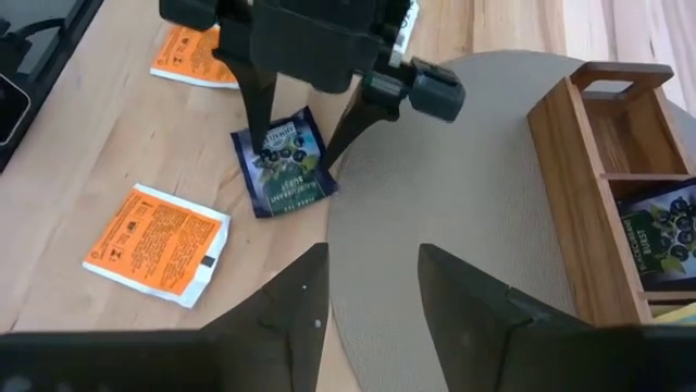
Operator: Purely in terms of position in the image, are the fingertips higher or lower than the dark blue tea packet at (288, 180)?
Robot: Lower.
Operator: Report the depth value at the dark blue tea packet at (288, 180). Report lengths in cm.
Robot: Approx. 26.0 cm.
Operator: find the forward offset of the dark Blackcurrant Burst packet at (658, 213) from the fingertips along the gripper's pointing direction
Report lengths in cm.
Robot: Approx. 11.9 cm.
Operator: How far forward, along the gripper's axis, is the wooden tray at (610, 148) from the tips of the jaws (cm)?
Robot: Approx. 19.2 cm.
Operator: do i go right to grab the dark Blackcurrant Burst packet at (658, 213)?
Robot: Yes.
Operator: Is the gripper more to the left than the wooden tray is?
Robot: Yes.
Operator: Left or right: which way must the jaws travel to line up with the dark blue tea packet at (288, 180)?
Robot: Left.
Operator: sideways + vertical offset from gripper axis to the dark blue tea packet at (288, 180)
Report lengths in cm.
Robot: 5.3 cm left, 2.4 cm down.
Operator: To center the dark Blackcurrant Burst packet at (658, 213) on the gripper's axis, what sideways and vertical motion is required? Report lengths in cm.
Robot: 19.8 cm right, 3.6 cm down.
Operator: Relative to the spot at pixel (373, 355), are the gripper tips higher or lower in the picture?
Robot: Higher.
